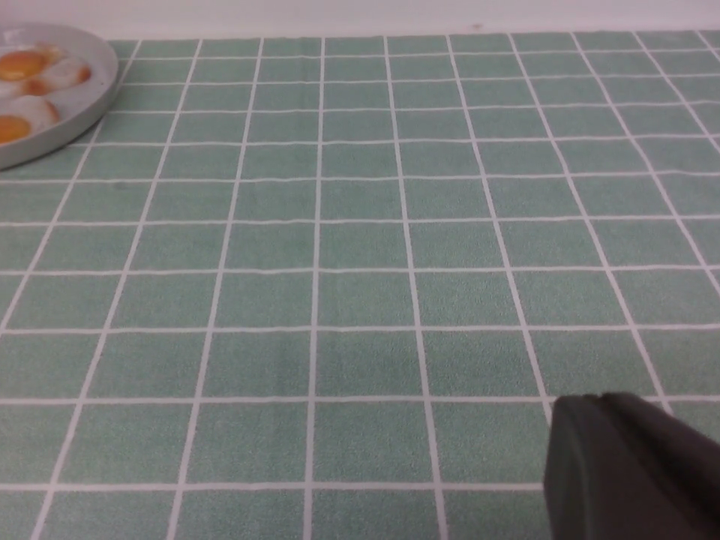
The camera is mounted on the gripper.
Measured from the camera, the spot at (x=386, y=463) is 26.0 cm away.
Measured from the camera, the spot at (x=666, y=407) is 28.3 cm away.
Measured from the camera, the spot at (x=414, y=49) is 52.9 cm away.
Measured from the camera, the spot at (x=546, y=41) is 53.9 cm away.
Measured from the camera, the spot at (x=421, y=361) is 29.8 cm away.
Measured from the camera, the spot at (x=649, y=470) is 9.1 cm away.
